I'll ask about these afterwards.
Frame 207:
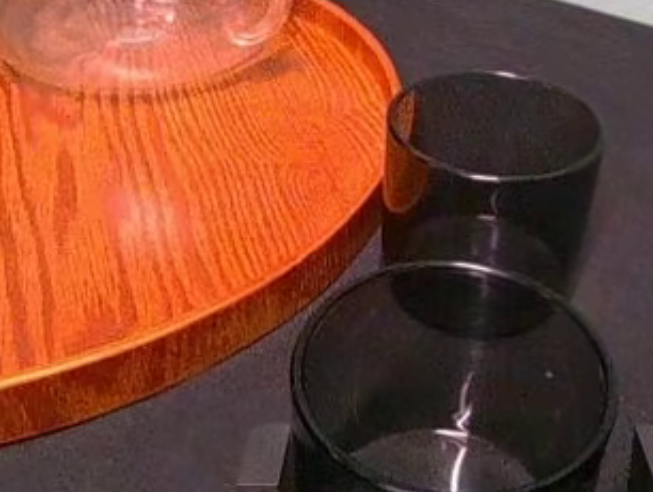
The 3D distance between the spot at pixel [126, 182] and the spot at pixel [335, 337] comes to 155 mm.
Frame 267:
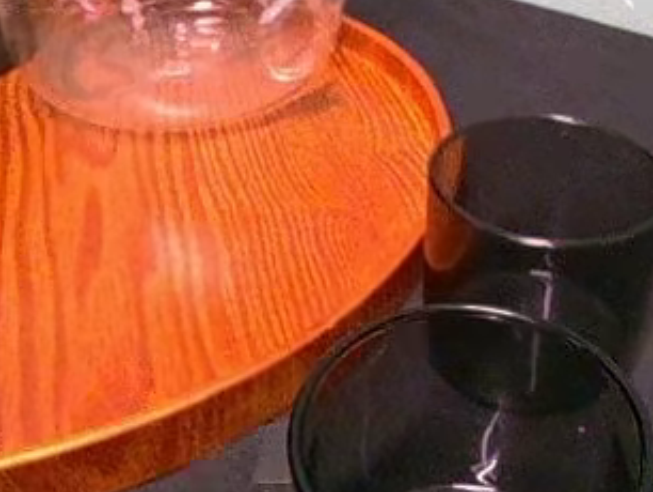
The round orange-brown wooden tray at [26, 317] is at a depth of 269 mm.
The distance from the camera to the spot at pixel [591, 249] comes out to 196 mm.
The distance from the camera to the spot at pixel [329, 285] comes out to 272 mm.
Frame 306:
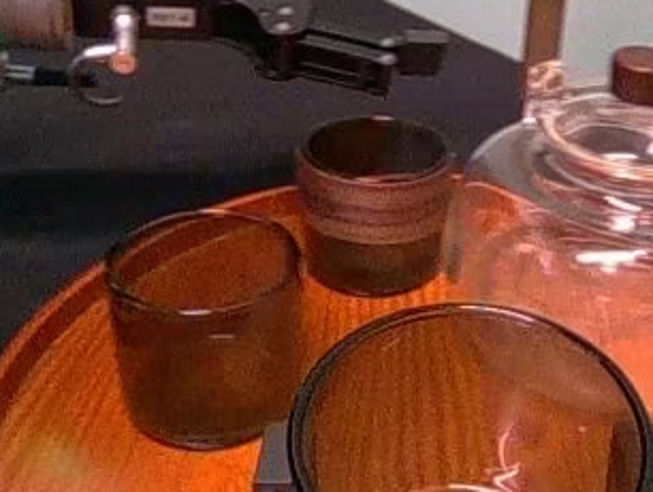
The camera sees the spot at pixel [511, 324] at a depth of 187 mm.
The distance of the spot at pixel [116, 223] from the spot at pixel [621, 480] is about 329 mm.
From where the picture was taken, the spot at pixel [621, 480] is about 169 mm away.
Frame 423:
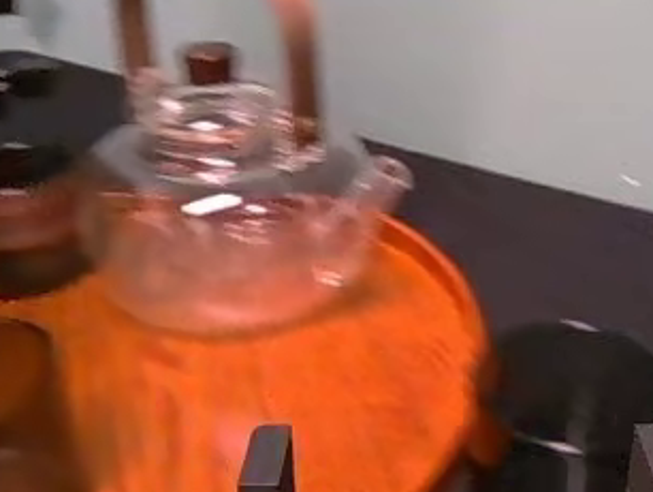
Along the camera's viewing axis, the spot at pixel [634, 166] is 499 mm out.
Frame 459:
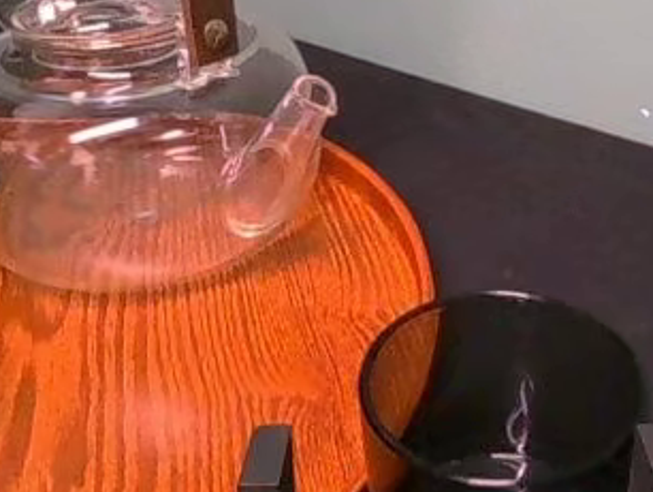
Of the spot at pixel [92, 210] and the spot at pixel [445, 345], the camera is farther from the spot at pixel [92, 210].
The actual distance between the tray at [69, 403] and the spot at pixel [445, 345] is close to 128 mm.
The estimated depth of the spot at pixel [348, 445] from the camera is 252 mm.
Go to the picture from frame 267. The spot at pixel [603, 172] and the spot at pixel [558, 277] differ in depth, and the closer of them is the spot at pixel [558, 277].
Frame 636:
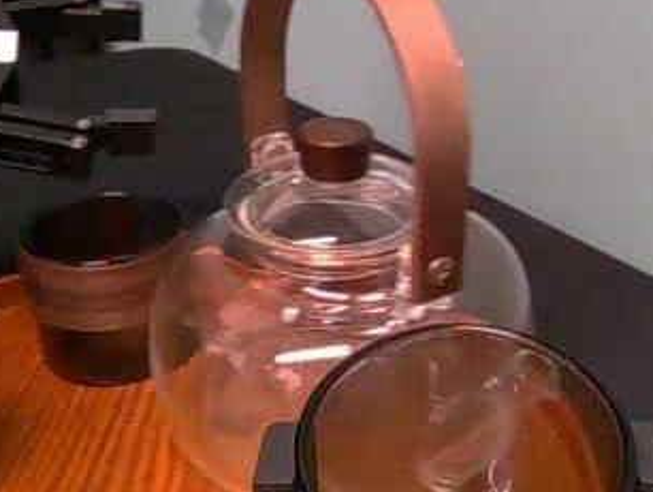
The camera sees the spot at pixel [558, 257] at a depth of 467 mm.
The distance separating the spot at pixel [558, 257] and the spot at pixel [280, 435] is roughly 325 mm.
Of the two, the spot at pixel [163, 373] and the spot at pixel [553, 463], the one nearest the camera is the spot at pixel [553, 463].
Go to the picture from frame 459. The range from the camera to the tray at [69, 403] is 280 mm.
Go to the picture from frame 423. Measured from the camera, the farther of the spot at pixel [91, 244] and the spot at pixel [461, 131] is the spot at pixel [461, 131].
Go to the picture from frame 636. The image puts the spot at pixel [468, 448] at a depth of 196 mm.
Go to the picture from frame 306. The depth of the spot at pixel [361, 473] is 196 mm.
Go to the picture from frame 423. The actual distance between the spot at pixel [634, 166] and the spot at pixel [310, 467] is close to 296 mm.
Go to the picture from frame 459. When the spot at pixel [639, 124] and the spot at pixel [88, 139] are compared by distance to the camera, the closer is the spot at pixel [88, 139].
